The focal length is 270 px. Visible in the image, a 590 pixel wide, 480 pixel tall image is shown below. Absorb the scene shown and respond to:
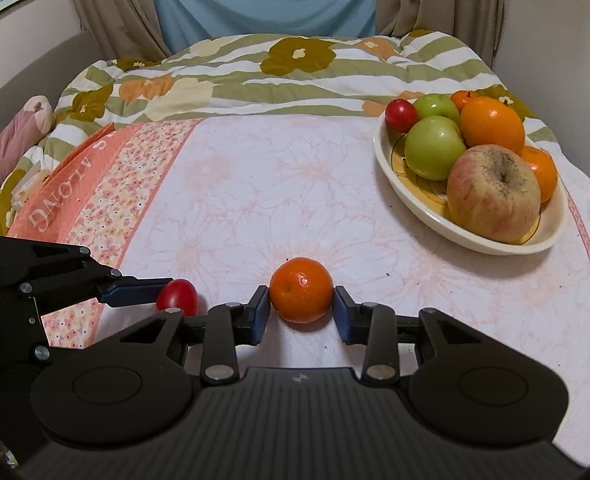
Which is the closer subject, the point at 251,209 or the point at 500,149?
the point at 500,149

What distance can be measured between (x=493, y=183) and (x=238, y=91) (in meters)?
0.732

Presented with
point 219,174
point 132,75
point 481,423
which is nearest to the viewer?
point 481,423

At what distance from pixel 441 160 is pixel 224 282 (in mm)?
184

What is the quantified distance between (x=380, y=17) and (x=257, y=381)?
1387 millimetres

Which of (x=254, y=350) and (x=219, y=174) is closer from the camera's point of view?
(x=254, y=350)

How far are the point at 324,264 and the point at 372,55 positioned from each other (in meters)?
0.797

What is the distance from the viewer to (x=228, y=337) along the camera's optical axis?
0.243ft

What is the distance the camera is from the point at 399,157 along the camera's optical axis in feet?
0.783

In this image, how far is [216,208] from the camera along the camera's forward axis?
227mm

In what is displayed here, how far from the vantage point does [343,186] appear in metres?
0.229

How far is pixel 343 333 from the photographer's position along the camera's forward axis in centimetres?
10.6

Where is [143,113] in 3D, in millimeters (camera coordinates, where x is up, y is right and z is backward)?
(368, -502, -737)

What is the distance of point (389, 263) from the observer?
183 millimetres

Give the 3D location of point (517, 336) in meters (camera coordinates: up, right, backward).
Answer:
(-0.077, 0.154, -0.135)

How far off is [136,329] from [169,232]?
0.159 metres

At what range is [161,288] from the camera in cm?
15.9

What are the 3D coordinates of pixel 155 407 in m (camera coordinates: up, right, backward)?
(-0.034, -0.027, -0.039)

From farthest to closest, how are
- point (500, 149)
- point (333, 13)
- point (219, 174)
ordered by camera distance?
point (333, 13) > point (219, 174) > point (500, 149)

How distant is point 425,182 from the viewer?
218mm

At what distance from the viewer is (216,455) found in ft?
0.103

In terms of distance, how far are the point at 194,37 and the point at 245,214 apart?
1524 millimetres
